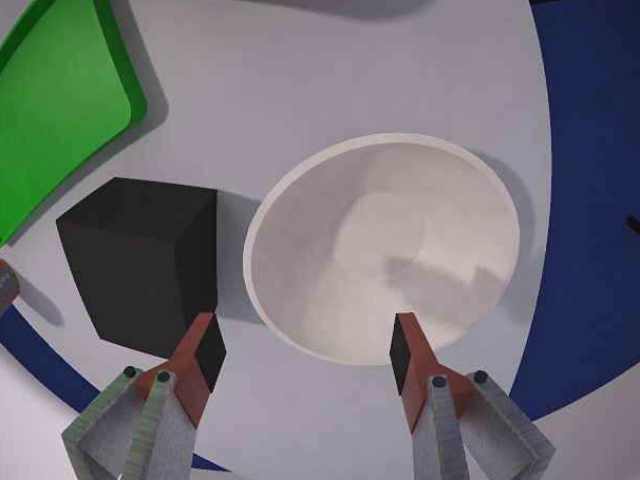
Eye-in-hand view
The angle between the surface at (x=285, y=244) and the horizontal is 46 degrees.
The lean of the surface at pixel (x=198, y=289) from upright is 0 degrees.
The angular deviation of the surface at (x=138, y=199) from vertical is 0 degrees.
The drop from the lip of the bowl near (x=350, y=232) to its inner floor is 0.050 metres.
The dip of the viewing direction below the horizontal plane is 59 degrees.
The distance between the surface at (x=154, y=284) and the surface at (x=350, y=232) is 0.135 metres.
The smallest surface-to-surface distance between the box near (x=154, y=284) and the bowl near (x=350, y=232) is 0.033 metres.
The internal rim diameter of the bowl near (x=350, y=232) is 0.164 metres.
